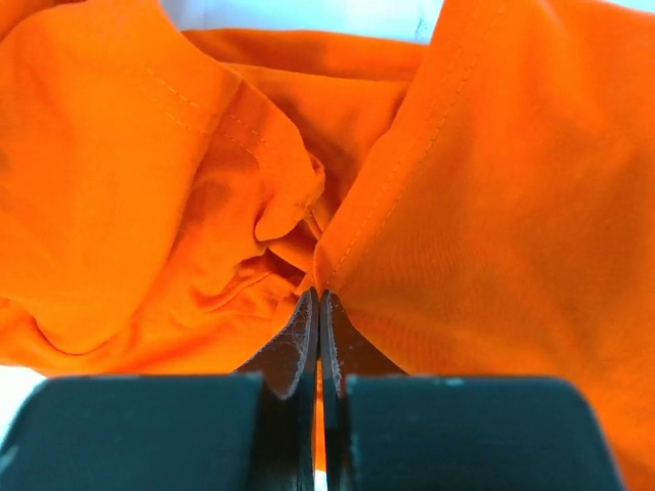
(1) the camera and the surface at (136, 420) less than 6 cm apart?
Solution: yes
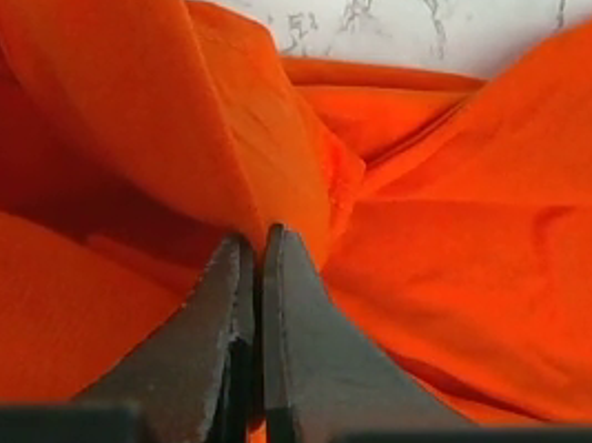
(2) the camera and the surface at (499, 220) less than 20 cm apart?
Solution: no
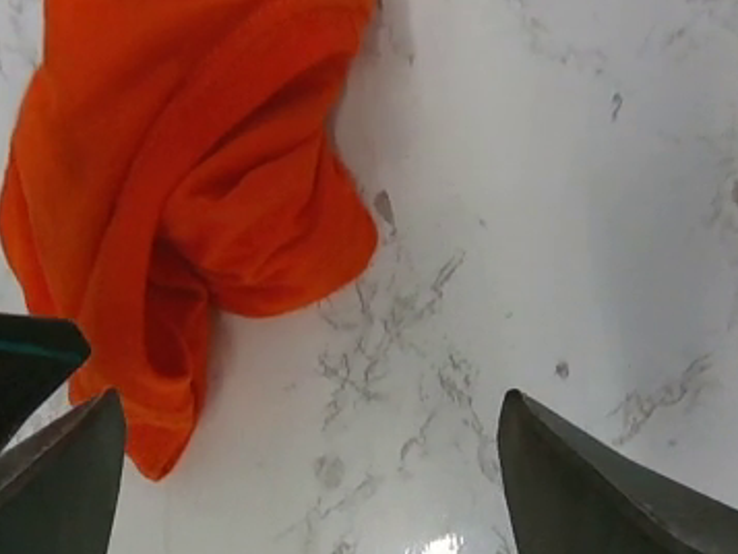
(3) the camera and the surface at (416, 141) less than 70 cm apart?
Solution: yes
